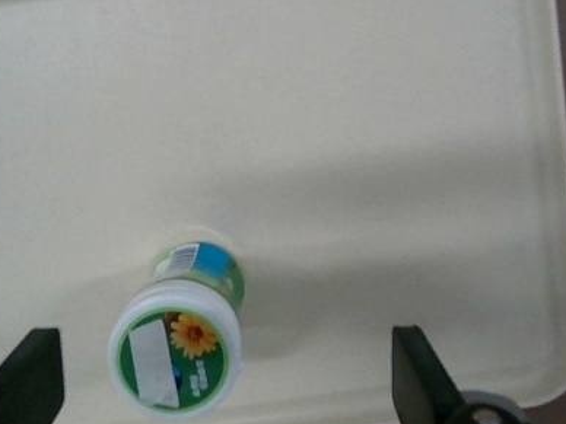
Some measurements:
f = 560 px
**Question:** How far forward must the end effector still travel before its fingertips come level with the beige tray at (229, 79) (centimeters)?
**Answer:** The beige tray at (229, 79) lies ahead of the gripper tips, along the gripper axis, by 15.3 cm.

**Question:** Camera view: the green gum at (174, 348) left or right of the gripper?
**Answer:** To bring the tool in line with the green gum at (174, 348), nudge it left.

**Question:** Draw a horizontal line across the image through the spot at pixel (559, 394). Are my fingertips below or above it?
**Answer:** The fingertips appear above the spot at pixel (559, 394) in the image.

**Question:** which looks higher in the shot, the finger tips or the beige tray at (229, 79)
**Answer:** The beige tray at (229, 79) is higher in the shot.

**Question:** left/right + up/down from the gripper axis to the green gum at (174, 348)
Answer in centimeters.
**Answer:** The in-plane displacement from the gripper axis to the green gum at (174, 348) amounts to 2.8 cm to the left and 4.2 cm down.

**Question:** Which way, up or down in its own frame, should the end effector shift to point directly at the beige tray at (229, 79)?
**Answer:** In gripper coordinates, the vertical direction toward the beige tray at (229, 79) is up.

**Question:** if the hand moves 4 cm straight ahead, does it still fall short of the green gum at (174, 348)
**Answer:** Yes.

